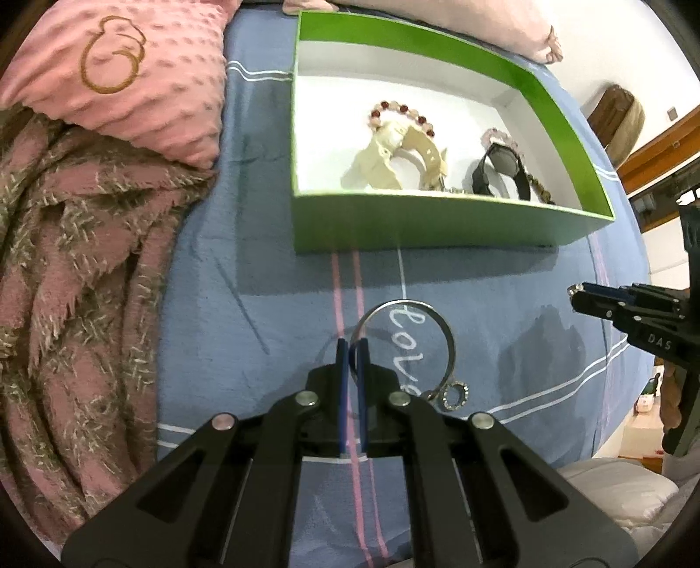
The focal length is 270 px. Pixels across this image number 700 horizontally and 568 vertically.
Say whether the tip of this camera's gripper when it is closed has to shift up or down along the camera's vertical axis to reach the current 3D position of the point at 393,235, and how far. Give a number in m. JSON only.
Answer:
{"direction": "up", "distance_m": 0.060}

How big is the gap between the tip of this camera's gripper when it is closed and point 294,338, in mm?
40

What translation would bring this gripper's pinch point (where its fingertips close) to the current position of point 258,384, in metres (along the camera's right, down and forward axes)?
(-0.053, 0.027, 0.012)

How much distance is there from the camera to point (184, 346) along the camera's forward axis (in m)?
0.14

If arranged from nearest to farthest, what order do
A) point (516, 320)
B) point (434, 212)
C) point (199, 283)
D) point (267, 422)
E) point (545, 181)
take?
point (267, 422), point (434, 212), point (199, 283), point (516, 320), point (545, 181)

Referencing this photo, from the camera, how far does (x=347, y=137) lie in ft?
0.63

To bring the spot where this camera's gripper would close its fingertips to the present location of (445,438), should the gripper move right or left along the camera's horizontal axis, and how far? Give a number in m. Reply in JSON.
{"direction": "right", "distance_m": 0.026}

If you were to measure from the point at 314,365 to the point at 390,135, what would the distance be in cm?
14.8

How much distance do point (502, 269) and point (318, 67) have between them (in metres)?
0.25

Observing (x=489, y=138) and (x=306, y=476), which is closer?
(x=306, y=476)

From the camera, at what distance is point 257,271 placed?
0.516ft

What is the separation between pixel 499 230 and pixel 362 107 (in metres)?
0.16

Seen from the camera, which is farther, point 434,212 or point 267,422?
point 434,212

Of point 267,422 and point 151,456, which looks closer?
point 267,422

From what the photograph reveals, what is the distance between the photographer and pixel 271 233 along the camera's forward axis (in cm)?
16.4

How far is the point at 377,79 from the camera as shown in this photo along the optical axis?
0.712ft

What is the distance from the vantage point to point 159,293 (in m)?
0.13

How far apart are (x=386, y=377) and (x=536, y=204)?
4.88 inches

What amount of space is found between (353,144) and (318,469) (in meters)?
0.23

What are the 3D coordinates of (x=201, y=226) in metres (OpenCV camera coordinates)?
(-0.097, -0.034, 0.154)

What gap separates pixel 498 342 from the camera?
0.598ft

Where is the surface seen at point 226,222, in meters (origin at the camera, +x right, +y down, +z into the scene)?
(-0.080, -0.036, 0.158)

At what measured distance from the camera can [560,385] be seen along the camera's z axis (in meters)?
0.19

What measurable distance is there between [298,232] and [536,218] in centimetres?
14.8

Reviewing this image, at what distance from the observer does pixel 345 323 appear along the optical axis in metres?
0.16

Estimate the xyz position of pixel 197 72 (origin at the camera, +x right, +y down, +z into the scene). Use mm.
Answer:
(-99, -135, 115)

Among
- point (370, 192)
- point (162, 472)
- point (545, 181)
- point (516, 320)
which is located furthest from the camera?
point (545, 181)
